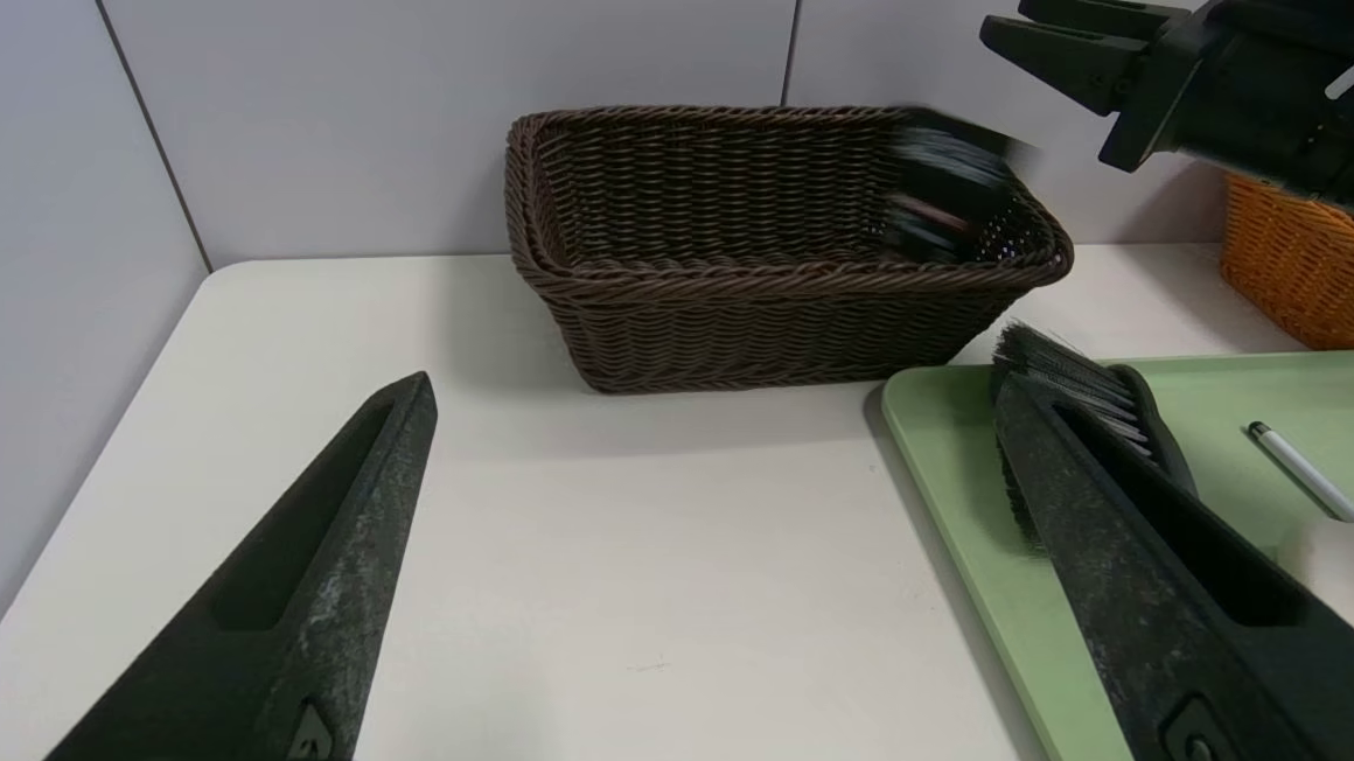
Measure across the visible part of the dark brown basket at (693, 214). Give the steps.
True size ≈ 29.3 cm
Edges: (513, 253), (1064, 233)
Size in the image = √((1064 - 513)² + (253 - 233)²) = 551 px
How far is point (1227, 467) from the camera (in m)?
0.412
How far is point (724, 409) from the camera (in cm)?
43.6
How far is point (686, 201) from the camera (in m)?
0.520
